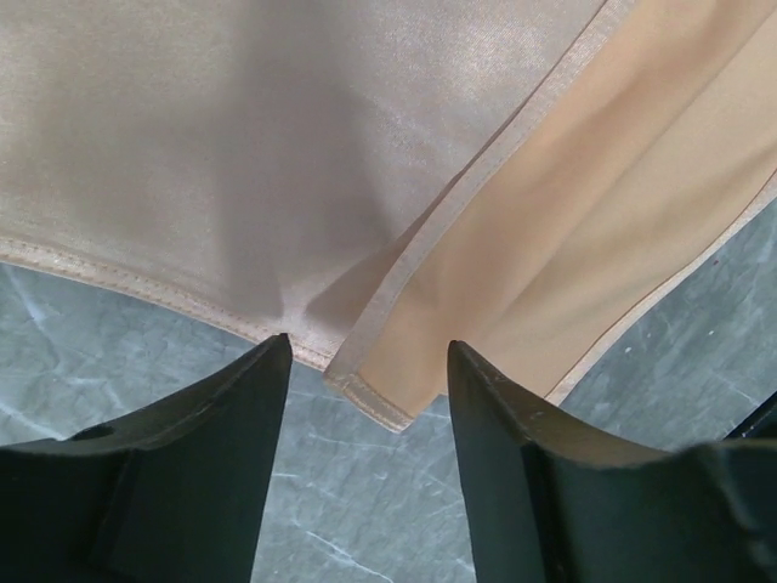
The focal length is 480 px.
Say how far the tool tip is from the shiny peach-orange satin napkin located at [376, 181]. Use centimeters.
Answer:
5 centimeters
